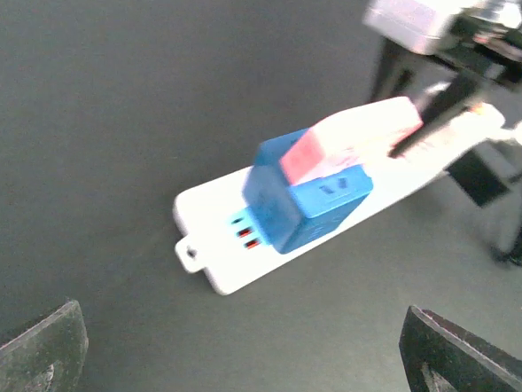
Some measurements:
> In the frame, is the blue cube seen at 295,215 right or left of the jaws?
right
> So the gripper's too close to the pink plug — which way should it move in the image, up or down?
down
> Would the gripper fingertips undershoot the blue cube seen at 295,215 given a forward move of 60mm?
Yes.
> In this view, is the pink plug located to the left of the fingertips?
No.
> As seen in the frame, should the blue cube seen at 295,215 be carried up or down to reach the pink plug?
up
